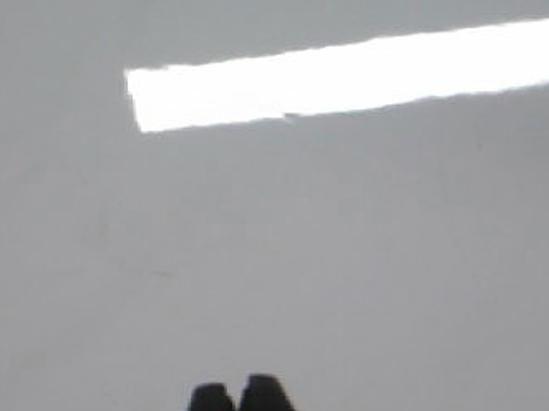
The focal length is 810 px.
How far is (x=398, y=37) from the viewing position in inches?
12.59

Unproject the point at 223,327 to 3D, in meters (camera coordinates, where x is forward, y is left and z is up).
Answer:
(0.291, 0.019, -0.044)

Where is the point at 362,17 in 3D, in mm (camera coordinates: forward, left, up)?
(323, -34, 74)

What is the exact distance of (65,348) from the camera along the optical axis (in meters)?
0.29

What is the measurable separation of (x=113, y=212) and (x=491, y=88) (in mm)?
150

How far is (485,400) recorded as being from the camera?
28.0cm

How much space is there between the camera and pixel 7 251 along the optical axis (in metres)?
0.30

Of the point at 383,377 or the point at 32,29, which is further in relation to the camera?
the point at 32,29

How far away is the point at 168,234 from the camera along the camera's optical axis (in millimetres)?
302

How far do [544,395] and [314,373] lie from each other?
7.8 centimetres

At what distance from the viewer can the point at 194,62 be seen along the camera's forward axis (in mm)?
322

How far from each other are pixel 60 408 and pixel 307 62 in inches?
6.29

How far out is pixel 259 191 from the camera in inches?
12.02

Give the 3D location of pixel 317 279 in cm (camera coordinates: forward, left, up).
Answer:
(29.5, -1.6, -2.7)

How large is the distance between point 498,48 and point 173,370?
0.563 ft

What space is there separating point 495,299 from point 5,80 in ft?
0.68

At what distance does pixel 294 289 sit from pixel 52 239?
9.3cm

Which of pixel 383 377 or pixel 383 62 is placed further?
pixel 383 62

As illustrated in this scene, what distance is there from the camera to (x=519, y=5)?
1.051 feet

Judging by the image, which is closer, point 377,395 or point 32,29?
point 377,395

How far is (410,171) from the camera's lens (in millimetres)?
304
